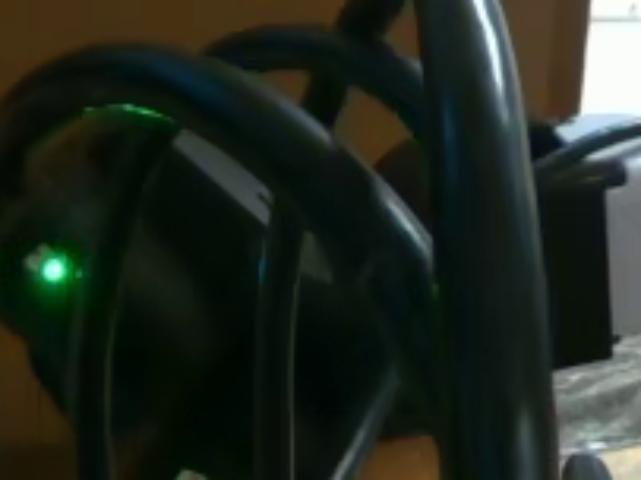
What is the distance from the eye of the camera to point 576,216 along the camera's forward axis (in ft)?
0.904

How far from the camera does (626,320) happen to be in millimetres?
287

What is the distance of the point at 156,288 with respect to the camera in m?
0.285

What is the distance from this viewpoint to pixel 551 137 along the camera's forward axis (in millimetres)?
314

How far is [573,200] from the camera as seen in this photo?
0.899 ft

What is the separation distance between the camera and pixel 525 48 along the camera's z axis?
33.80 inches

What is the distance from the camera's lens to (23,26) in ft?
2.694

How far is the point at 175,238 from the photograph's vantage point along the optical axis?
0.283 m

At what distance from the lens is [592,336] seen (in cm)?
28.6
